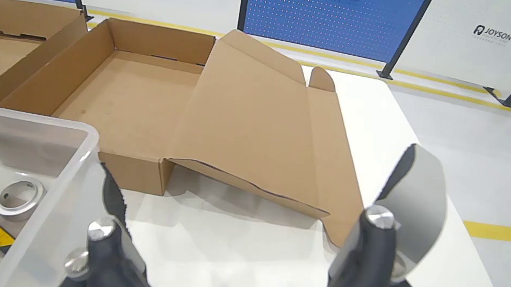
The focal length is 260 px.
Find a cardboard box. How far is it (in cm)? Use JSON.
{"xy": [242, 120], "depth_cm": 36.0}
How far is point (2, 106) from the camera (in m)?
0.293
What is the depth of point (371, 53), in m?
2.399
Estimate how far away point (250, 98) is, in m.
0.405
